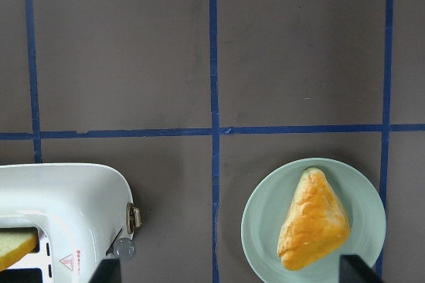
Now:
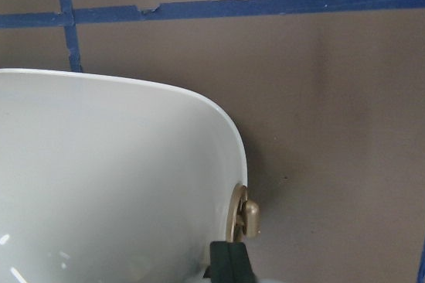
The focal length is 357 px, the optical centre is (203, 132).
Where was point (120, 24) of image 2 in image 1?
[67, 139]
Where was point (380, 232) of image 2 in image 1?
[194, 230]
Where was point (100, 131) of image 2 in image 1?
[75, 184]
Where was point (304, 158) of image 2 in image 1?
[158, 198]
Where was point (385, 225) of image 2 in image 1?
[195, 226]
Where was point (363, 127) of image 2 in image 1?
[181, 182]
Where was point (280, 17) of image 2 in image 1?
[143, 137]
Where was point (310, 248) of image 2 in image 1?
[164, 245]
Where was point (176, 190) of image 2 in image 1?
[106, 205]
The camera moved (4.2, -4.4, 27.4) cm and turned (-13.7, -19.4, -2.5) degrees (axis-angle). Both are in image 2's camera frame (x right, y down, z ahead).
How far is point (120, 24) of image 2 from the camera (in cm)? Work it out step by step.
Match in image 1: (67, 139)
Lens distortion: small
With the camera's turn undone = (67, 139) rotated by (13.7, 19.4, 2.5) degrees = (194, 51)
Shift in x = 194 - 120 = 74 px
Pixels from centre = 194 - 203 = -9 px
Depth = (focal length * move right - pixels from centre * move ahead) / shift = (357 * 4.2 - (-9) * 27.4) / 74 = (1499.4 - (-246.6)) / 74 = 1746 / 74 = 23.6 cm
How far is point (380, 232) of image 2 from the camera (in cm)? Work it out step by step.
Match in image 1: (194, 230)
Lens distortion: small
With the camera's turn undone = (194, 230) rotated by (13.7, 19.4, 2.5) degrees = (315, 146)
Shift in y = 146 - 232 = -86 px
Pixels from centre = 146 - 132 = 14 px
Depth = (focal length * move down - pixels from centre * move ahead) / shift = (357 * (-4.4) - 14 * 27.4) / (-86) = (-1570.8 - 383.6) / (-86) = -1954.4 / (-86) = 22.7 cm
